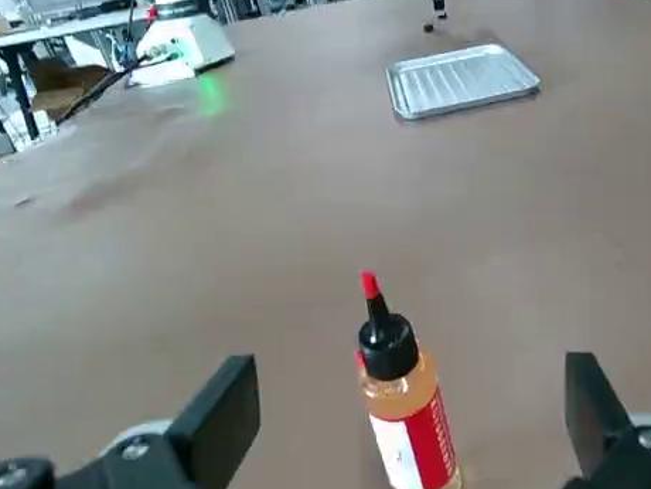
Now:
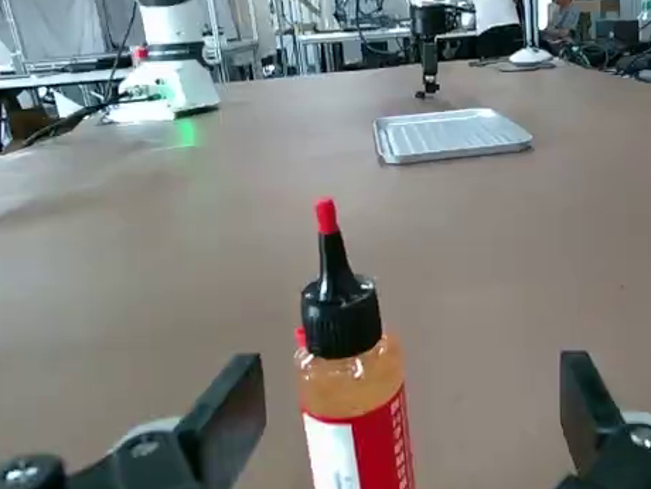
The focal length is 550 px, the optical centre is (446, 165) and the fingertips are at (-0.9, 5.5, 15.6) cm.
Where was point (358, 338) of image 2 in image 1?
[402, 365]
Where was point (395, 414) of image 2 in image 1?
[434, 408]
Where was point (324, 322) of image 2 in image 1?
[377, 359]
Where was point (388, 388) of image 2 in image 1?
[428, 394]
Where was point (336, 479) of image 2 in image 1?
[397, 453]
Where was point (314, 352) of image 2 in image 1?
[372, 376]
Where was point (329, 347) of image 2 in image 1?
[382, 374]
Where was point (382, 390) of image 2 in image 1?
[424, 397]
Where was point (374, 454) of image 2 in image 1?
[422, 438]
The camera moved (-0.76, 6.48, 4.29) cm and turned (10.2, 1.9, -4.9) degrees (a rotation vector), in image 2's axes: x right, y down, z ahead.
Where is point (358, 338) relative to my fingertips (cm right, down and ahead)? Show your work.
In image 1: (402, 365)
Lens distortion: small
Corrected for the turn = (402, 365) rotated by (-10.2, -1.9, 4.9) degrees = (356, 480)
Shift in y = 480 - 338 = 142 px
Pixels from centre = 480 - 165 = 315 px
Depth = (focal length * move down - pixels from centre * move ahead) / shift = (550 * 6.48 - 315 * 4.29) / 142 = (3564 - 1351.35) / 142 = 2212.65 / 142 = 15.6 cm
Right of the camera = (x - centre x) * depth / focal length = (358 - 446) * 15.6 / 550 = -2.5 cm
Down from the camera = (y - centre y) * depth / focal length = (338 - 165) * 15.6 / 550 = 4.9 cm
From the fingertips = (right, down, depth) - fingertips = (-2.5, 4.9, 15.6) - (-0.9, 5.5, 15.6) = (-1.6, -0.6, 0.0) cm
Between the fingers? yes
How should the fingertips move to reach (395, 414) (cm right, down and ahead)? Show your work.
In image 1: (434, 408)
Lens distortion: small
Corrected for the turn = (434, 408) rotated by (-10.2, -1.9, 4.9) degrees = (386, 534)
Shift in y = 534 - 414 = 120 px
Pixels from centre = 534 - 165 = 369 px
Depth = (focal length * move down - pixels from centre * move ahead) / shift = (550 * 6.48 - 369 * 4.29) / 120 = (3564 - 1583.01) / 120 = 1980.99 / 120 = 16.5 cm
Right of the camera = (x - centre x) * depth / focal length = (395 - 446) * 16.5 / 550 = -1.5 cm
Down from the camera = (y - centre y) * depth / focal length = (414 - 165) * 16.5 / 550 = 7.5 cm
From the fingertips = (right, down, depth) - fingertips = (-1.5, 7.5, 16.5) - (-0.9, 5.5, 15.6) = (-0.6, 2.0, 0.9) cm
Between the fingers? no
